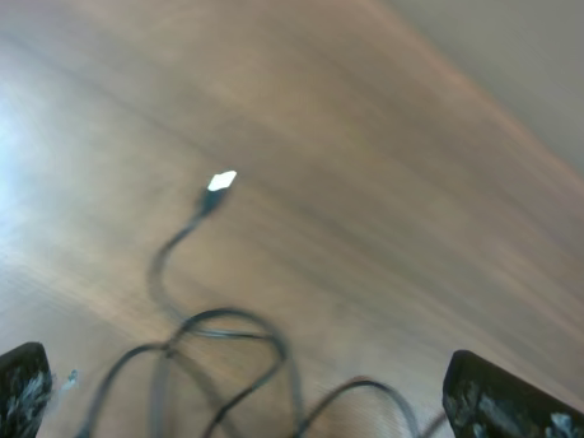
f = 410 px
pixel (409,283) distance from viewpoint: 37.6 cm
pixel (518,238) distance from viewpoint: 44.9 cm
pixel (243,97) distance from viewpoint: 34.0 cm
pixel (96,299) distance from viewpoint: 26.1 cm
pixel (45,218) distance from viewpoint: 25.7 cm
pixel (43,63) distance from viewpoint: 27.5 cm
